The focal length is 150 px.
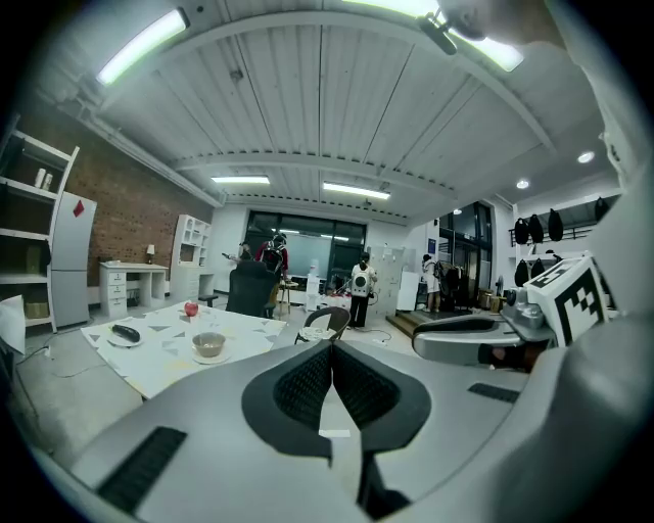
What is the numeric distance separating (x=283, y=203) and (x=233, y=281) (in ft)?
10.035

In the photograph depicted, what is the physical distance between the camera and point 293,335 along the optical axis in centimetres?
227.6

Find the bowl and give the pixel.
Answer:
[207, 343]

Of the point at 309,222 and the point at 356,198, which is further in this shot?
the point at 309,222

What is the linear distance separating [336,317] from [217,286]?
368.2cm

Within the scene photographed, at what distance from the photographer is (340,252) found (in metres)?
4.337

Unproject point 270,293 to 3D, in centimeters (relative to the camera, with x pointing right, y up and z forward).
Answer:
(-63.2, -30.7, 157.3)

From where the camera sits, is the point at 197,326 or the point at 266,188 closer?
the point at 197,326

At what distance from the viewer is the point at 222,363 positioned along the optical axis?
39.3 cm

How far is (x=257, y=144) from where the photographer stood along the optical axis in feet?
6.292

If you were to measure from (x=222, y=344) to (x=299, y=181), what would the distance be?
332.8 cm

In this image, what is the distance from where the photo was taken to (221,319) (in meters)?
0.716

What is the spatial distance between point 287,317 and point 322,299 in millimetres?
1069

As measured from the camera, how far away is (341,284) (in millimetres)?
4267

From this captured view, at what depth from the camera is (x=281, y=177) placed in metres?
2.879

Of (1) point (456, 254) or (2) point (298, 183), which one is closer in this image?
(2) point (298, 183)

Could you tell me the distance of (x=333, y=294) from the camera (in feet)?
12.915

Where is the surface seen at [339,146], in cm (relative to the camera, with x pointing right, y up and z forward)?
(14.8, 172.5, 192.2)
